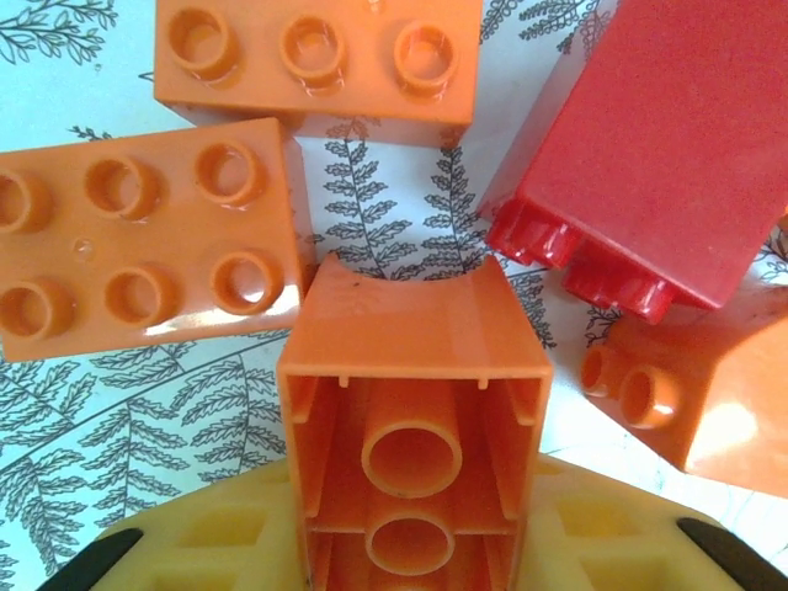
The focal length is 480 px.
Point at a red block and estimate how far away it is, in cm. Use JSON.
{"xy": [653, 191], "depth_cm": 6.0}
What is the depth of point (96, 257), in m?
0.074
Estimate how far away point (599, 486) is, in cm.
7.3
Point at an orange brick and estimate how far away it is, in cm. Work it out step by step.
Position in the image: (156, 239)
Edge pixels: (137, 137), (163, 342)
Size in the image = √((163 − 137)² + (342 − 137)²) = 207 px
Real size ≈ 3.2 cm
Distance from the camera = focal length × real size / size in the image = 480 × 3.2 / 207 = 7.4 cm
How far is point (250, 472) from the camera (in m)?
0.081
